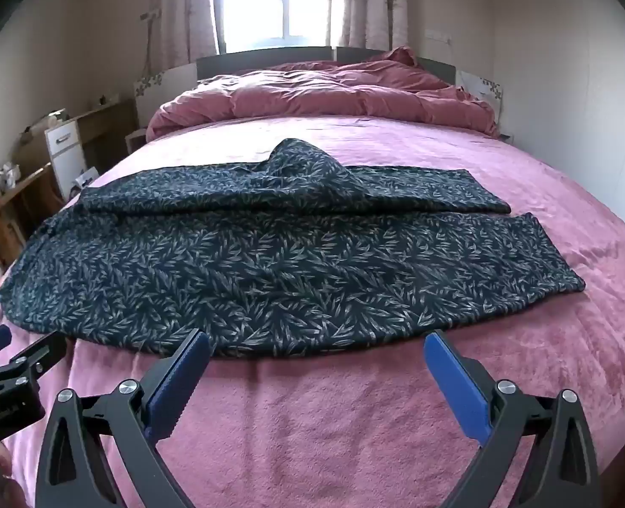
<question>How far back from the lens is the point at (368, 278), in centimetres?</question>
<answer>About 21.5 centimetres.</answer>
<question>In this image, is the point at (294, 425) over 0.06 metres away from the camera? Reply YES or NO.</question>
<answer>YES.</answer>
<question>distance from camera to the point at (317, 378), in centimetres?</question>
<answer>It's 15.8 centimetres away.</answer>
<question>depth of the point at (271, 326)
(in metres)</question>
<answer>About 0.183 metres from the camera.</answer>
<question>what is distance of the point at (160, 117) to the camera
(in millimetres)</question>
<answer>Estimated at 913 millimetres.</answer>
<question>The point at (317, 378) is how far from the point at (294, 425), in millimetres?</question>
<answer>Roughly 35 millimetres.</answer>
